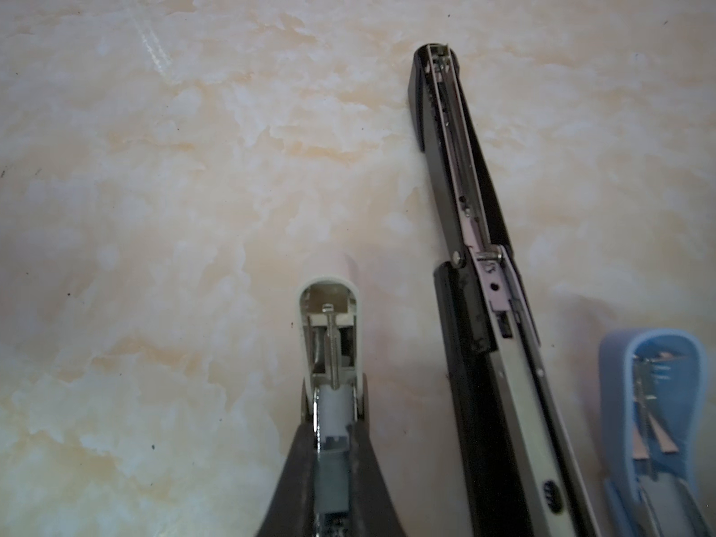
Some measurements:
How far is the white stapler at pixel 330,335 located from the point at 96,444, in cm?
roughly 13.2 cm
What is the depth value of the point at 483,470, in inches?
It's 5.0 in away.
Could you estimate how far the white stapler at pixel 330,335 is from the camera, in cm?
Around 9.8 cm.
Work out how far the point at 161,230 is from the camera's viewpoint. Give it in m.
I'd say 0.174 m.
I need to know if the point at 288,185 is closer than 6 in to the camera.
no
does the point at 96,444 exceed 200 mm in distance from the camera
no
